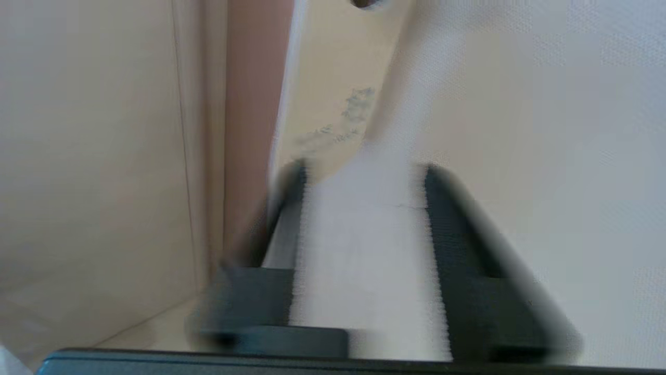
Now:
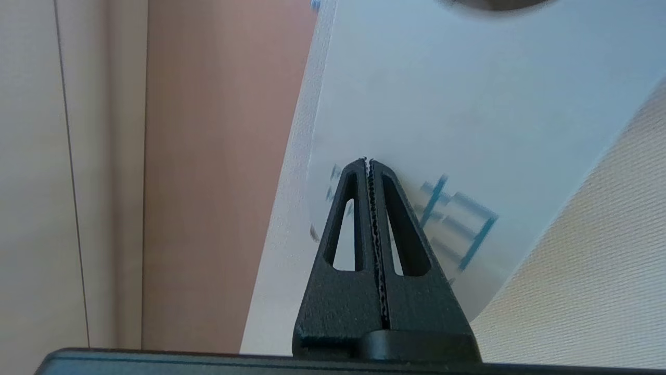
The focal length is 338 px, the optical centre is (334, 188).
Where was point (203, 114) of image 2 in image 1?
[260, 33]
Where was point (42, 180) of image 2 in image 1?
[158, 79]
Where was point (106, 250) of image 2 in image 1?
[197, 135]
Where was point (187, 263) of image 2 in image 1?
[250, 151]
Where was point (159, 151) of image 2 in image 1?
[232, 62]
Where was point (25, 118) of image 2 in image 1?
[148, 33]
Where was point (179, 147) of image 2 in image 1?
[245, 59]
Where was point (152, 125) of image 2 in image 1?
[227, 42]
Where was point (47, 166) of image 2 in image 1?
[161, 69]
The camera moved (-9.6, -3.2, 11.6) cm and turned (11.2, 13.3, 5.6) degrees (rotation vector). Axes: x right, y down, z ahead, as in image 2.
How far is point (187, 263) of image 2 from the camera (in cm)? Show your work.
Match in image 1: (250, 151)
Lens distortion: small
With the camera's turn undone = (250, 151) rotated by (-11.2, -13.3, -5.6) degrees = (159, 230)
Parallax in y = 230 − 263 = -33 px
Pixels from centre = 230 − 188 = 42 px
Depth = (focal length × move down − pixels from centre × move ahead) ÷ parallax = (338 × (-3.2) − 42 × 11.6) ÷ (-33) = (-1081.6 − 487.2) ÷ (-33) = -1568.8 ÷ (-33) = 47.5 cm
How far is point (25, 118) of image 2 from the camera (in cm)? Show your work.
Match in image 1: (148, 33)
Lens distortion: small
With the camera's turn undone = (148, 33) rotated by (-11.2, -13.3, -5.6) degrees = (33, 112)
Parallax in x = 33 − 25 = 8 px, too small to triangulate
Estimated depth ≈ 31.1 cm
